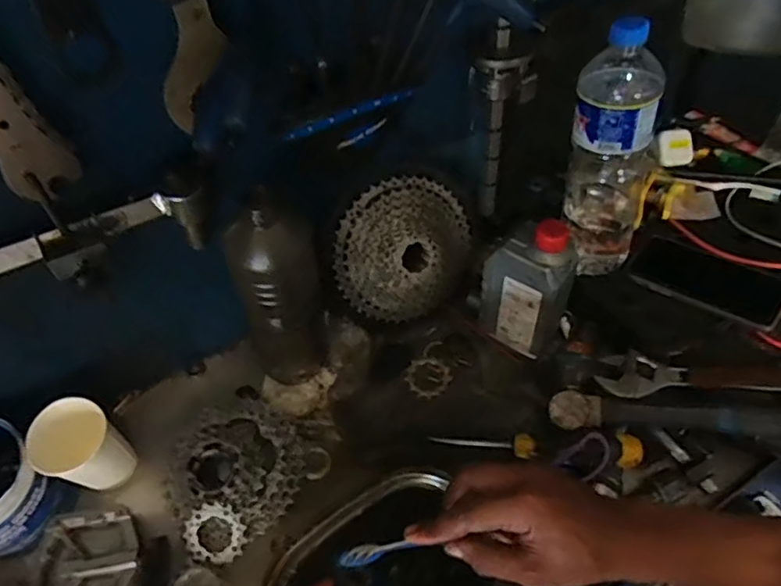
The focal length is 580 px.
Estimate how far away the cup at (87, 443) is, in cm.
55.7
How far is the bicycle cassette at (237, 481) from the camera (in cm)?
58.0
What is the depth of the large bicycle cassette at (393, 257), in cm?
64.9
